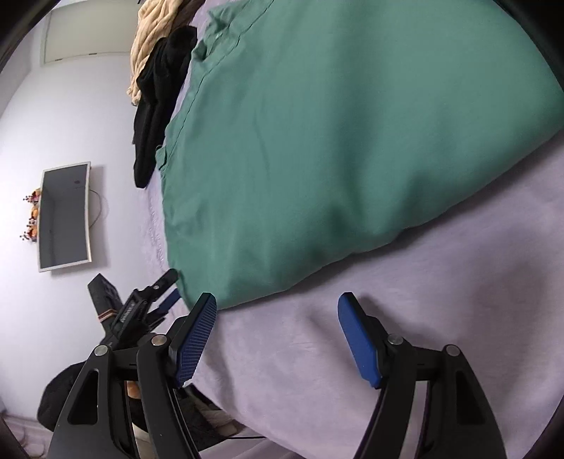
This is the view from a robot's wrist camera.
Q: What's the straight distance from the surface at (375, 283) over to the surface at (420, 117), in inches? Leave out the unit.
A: 3.4
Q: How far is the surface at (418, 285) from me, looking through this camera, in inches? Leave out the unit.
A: 3.6
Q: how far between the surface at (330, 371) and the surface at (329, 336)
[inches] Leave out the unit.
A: 1.3
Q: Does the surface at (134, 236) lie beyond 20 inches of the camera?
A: yep
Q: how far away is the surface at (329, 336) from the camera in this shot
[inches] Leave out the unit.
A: 5.7
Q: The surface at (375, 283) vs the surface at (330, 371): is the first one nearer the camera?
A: yep
